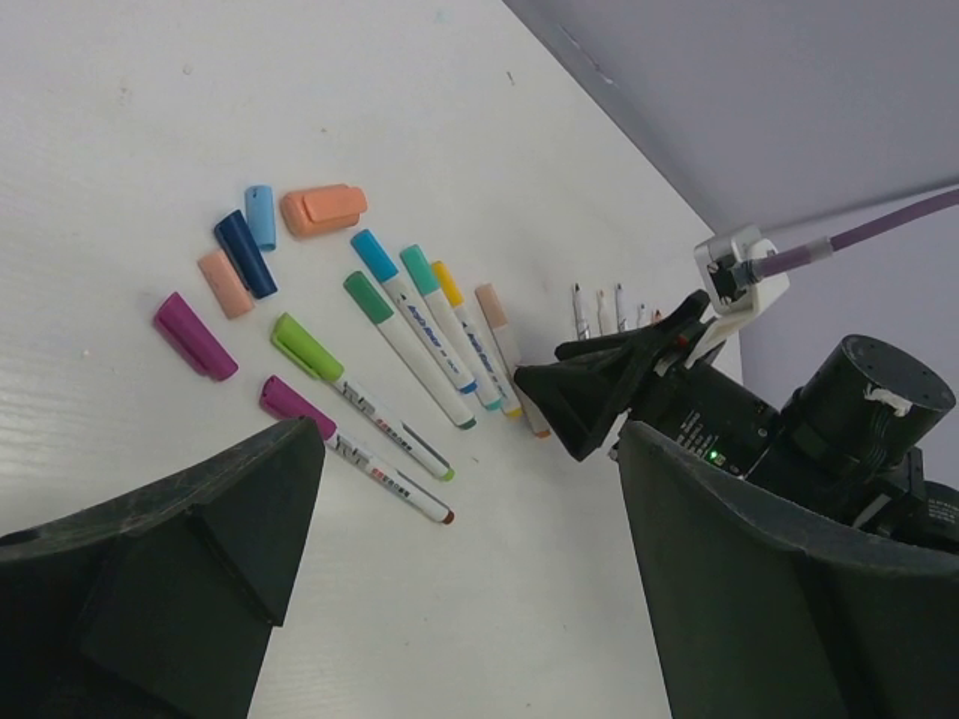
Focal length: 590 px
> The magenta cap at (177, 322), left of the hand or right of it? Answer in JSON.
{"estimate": "left"}
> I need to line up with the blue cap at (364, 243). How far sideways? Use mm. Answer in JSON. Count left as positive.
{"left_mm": 66}
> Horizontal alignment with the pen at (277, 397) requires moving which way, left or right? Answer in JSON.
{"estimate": "left"}
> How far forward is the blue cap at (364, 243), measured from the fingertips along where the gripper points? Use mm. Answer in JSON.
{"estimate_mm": 180}
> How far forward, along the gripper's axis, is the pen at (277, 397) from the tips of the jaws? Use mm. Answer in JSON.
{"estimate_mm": 77}
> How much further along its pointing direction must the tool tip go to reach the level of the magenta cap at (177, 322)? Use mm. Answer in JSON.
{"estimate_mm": 84}
